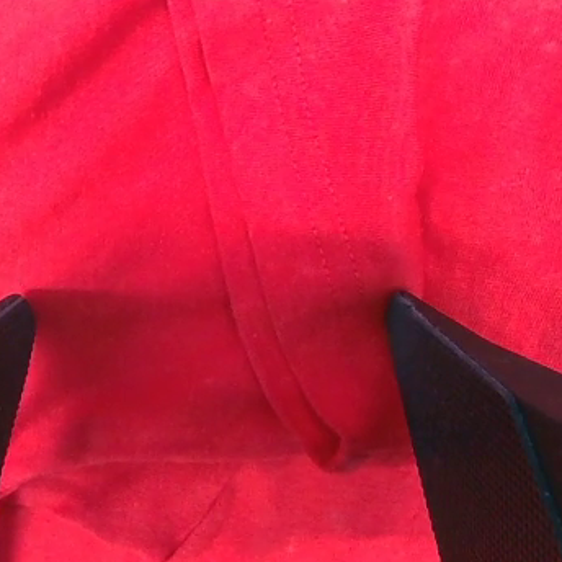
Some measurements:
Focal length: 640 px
hand lined up w/ the cloth seen at x=31, y=74 to within 1 inch? Return a boolean. False
